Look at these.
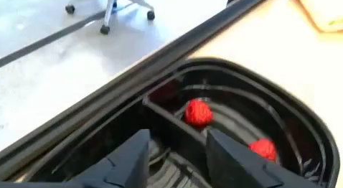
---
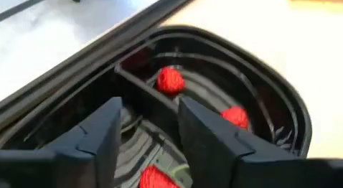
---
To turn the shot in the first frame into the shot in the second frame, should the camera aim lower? yes
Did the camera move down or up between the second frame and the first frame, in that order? up
